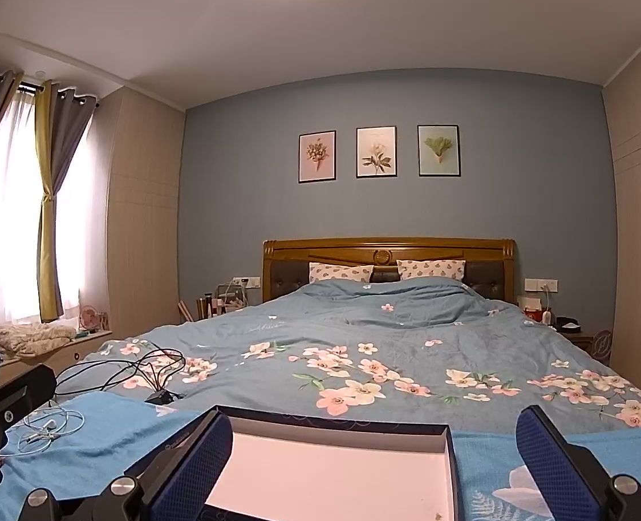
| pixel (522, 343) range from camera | 1.06 m. |
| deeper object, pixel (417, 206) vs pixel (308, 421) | Pixel (417, 206). |
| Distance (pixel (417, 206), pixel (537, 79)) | 1.46 m. |
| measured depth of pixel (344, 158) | 2.54 m. |
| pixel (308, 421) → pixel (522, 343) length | 1.00 m. |
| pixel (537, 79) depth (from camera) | 2.07 m. |
